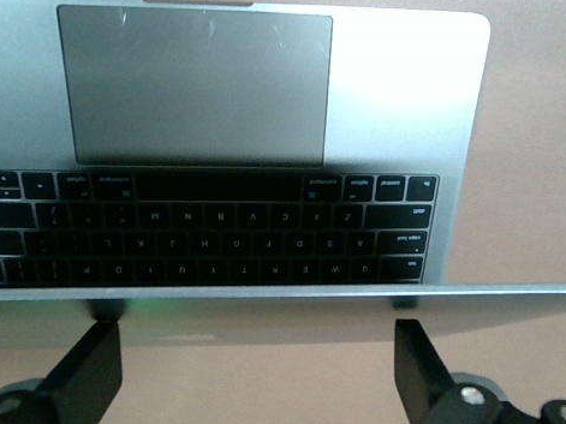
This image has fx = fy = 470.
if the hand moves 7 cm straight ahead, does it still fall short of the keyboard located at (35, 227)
Yes.

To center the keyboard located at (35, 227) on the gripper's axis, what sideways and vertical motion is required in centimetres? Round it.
That's 13 cm left and 1 cm up.

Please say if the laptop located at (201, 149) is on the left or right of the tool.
Looks like left.

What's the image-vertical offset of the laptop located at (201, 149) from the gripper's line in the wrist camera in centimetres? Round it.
Just 6 cm up.

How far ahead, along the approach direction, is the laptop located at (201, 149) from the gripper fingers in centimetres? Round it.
Still 10 cm.

